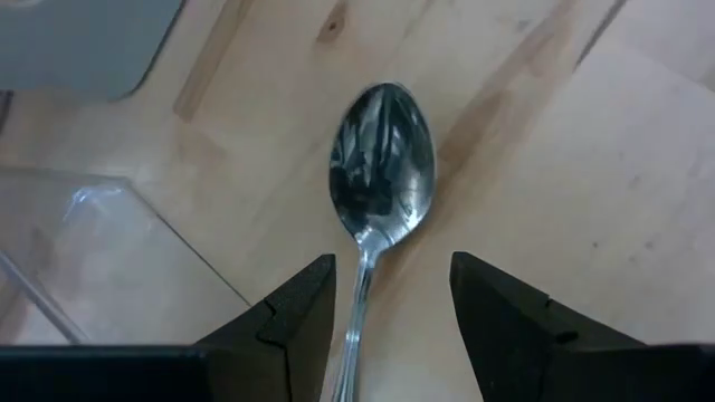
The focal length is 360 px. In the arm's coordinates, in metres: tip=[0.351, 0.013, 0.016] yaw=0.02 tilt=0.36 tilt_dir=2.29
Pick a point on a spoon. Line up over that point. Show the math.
Spoon: pixel (380, 168)
Spot straight below the gripper: (405, 248)
Offset right in the image ≈ -0.004 m
Offset up in the image ≈ 0.029 m
Image right, in the arm's axes = (cos(yaw), sin(yaw)) = (cos(0.02), sin(0.02)) = (1.000, 0.020)
Image up, in the arm's axes = (-sin(yaw), cos(yaw)) = (-0.020, 1.000)
Move = offset right * image right + offset up * image up = -0.004 * (1.000, 0.020) + 0.029 * (-0.020, 1.000) = (-0.005, 0.029) m
Target = tip + move = (0.351, 0.013) + (-0.005, 0.029) = (0.346, 0.042) m
Distance to move = sqrt((-0.005)^2 + 0.029^2) = 0.029 m
Lined up before the move (within 0.02 m)? 0.029 >= 0.02, so no
